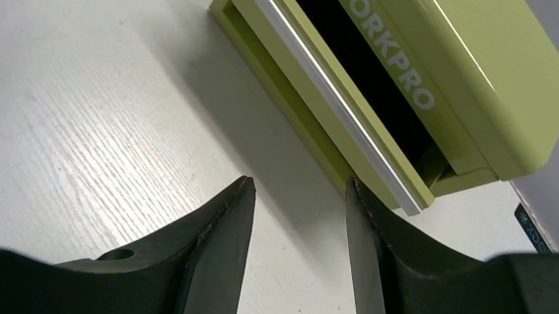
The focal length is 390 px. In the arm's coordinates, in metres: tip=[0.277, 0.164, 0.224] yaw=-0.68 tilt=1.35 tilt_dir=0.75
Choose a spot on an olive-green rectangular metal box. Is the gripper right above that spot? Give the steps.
Olive-green rectangular metal box: pixel (378, 17)
Spot straight below the gripper: (170, 252)
Error right in the image ≈ 0.083 m
Error up in the image ≈ 0.155 m
Image right, in the arm's axes = (cos(yaw), sin(yaw)) = (cos(-0.68), sin(-0.68)) = (0.778, -0.629)
Image up, in the arm's axes = (-sin(yaw), cos(yaw)) = (0.629, 0.778)
Move = error right × image right + error up × image up = 0.083 × (0.778, -0.629) + 0.155 × (0.629, 0.778) = (0.162, 0.068) m
New position = tip + move = (0.277, 0.164) + (0.162, 0.068) = (0.439, 0.232) m
Length of the move = √(0.162² + 0.068²) = 0.176 m
Lined up (within 0.02 m)? 0.176 ≥ 0.02, so no
